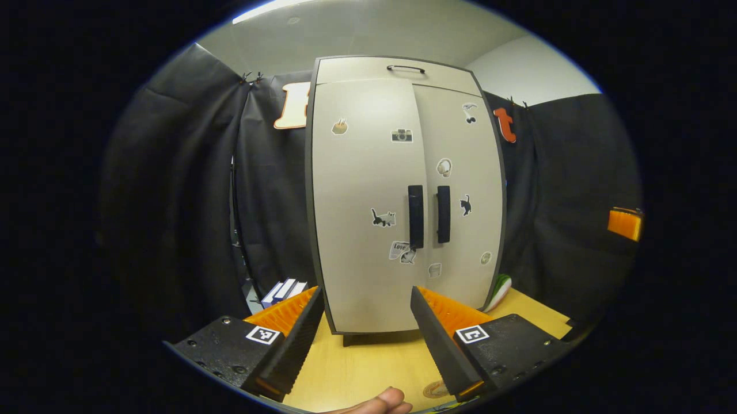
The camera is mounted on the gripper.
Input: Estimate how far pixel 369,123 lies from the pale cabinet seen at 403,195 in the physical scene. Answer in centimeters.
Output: 19.5 centimeters
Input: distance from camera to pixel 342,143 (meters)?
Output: 0.362 meters
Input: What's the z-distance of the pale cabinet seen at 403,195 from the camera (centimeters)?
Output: 37.6 centimeters
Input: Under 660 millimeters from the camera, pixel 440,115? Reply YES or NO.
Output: YES
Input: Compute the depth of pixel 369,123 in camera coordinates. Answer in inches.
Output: 14.2 inches
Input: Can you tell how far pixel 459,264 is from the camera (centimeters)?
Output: 40.3 centimeters
